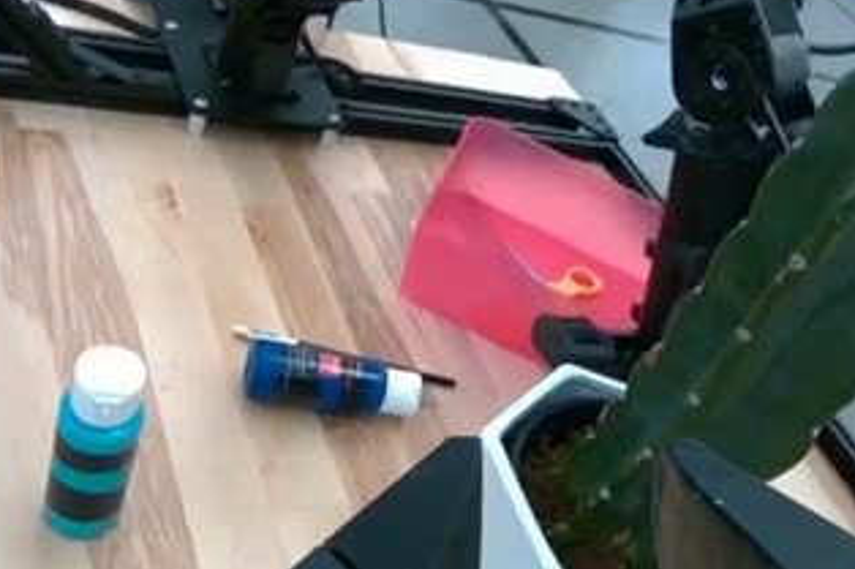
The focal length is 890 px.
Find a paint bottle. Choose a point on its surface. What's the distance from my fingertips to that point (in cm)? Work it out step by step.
Where the fingertips would meet: pixel (572, 472), depth ≈ 10.9 cm
Paint bottle: pixel (102, 412), depth ≈ 35.8 cm
Forward = object depth - fingertip depth = 35.8 - 10.9 = 24.9 cm
Right of the fingertips ≈ -16.6 cm
Down from the fingertips ≈ 1.8 cm
Total distance = √(forward² + right² + down²) = √(24.9² + (-16.6)² + 1.8²) = 30.0 cm
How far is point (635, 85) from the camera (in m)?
3.50
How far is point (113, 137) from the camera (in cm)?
61.7
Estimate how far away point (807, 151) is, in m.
0.28
